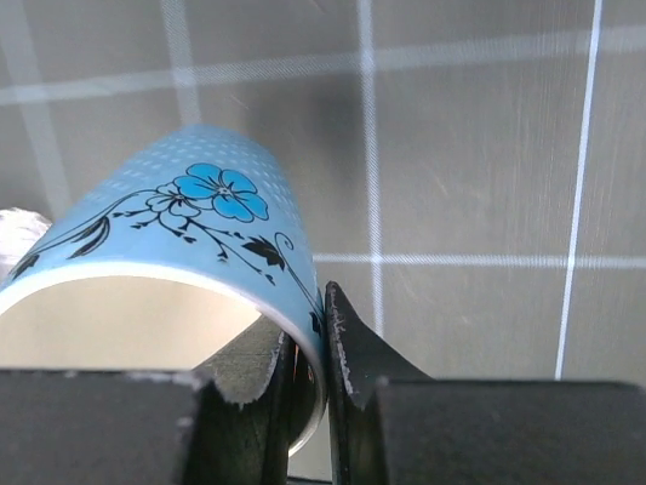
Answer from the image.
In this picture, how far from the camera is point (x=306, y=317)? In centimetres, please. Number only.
10.5
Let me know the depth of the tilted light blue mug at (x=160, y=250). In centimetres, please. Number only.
9.0
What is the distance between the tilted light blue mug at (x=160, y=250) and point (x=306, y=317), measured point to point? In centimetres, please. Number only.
3.5
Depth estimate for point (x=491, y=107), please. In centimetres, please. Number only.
23.3
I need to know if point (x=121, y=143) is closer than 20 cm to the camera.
Nope.
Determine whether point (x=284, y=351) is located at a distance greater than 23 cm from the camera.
Nope.
